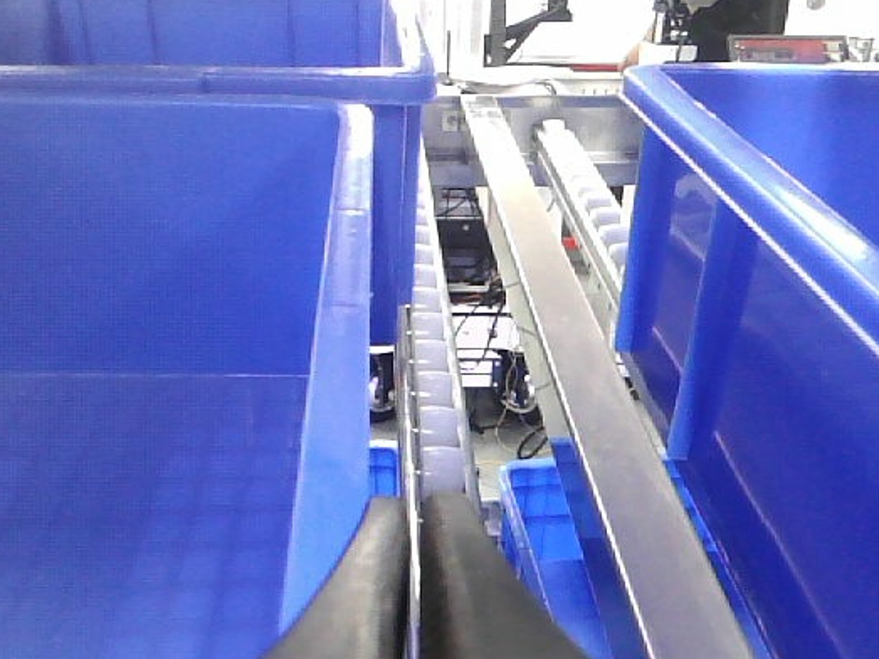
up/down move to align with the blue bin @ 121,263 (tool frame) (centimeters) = down: 5.0
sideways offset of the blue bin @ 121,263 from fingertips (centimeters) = left: 15.3
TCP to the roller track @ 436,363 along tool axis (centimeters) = 37.9
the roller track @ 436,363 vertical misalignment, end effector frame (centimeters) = down: 13.2
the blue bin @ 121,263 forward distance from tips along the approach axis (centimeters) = 32.7
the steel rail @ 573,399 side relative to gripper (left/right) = right
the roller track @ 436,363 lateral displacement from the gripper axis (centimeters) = right: 1.7
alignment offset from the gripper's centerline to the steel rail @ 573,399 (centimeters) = right: 8.3, down: 11.0
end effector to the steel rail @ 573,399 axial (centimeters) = 28.1
